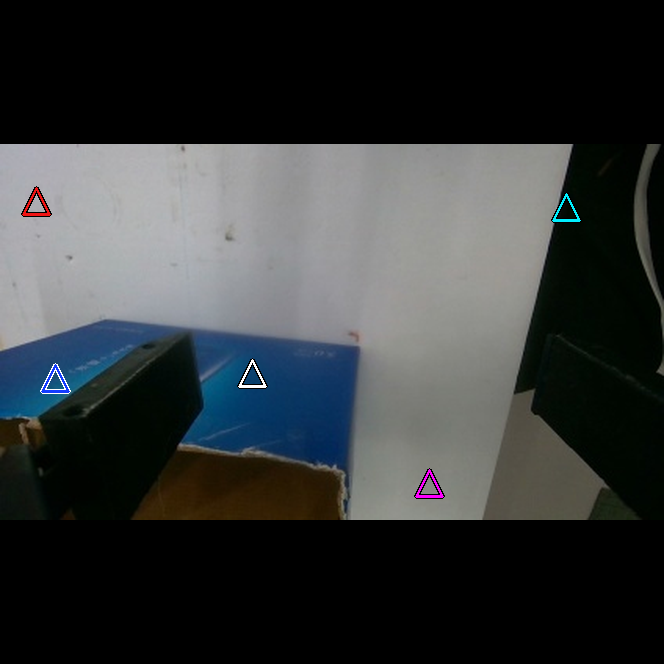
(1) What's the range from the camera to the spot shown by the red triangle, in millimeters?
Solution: 295 millimeters, roughly.
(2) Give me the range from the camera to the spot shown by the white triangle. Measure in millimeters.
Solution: Maybe 232 millimeters.
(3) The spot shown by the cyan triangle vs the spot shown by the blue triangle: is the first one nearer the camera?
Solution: no
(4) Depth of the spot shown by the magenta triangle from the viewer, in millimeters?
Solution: 340 millimeters.
